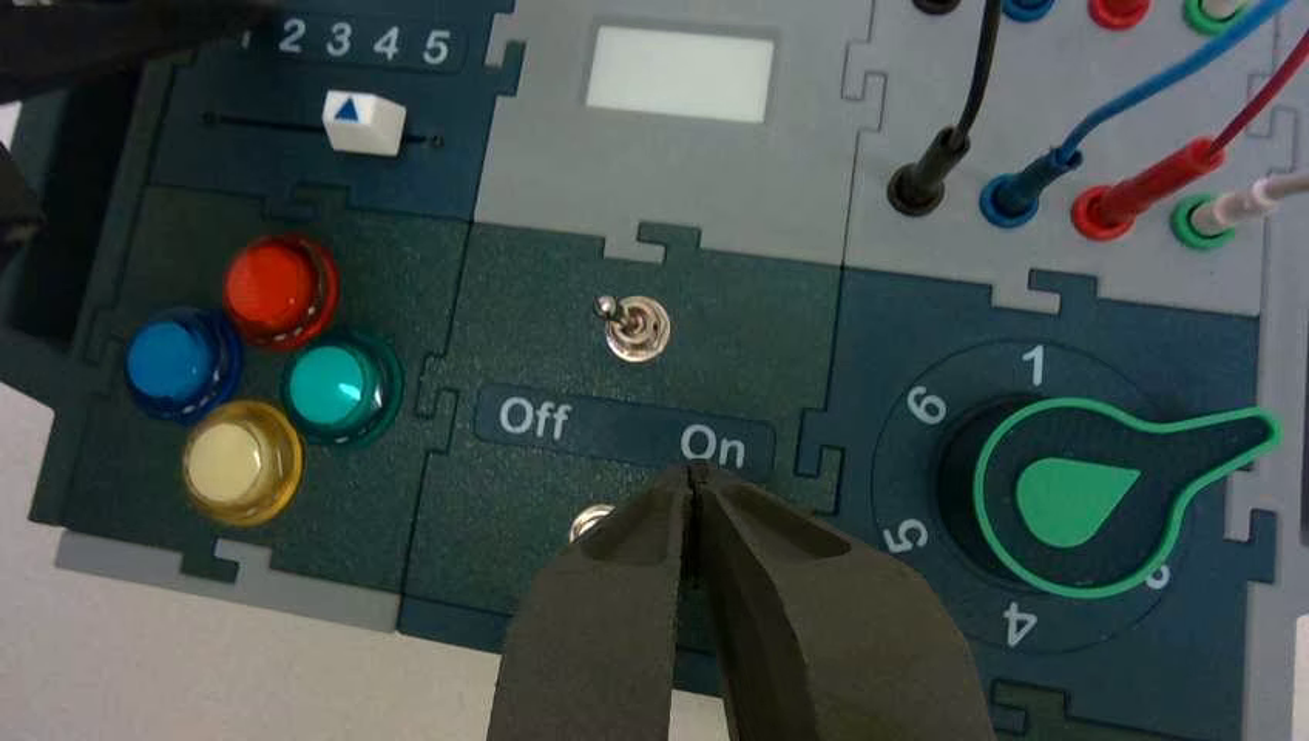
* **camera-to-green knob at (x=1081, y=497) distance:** 13.6 centimeters.
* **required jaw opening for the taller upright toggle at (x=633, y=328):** 1.7 centimeters.
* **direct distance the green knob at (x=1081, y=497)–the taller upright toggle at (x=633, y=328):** 10.7 centimeters.
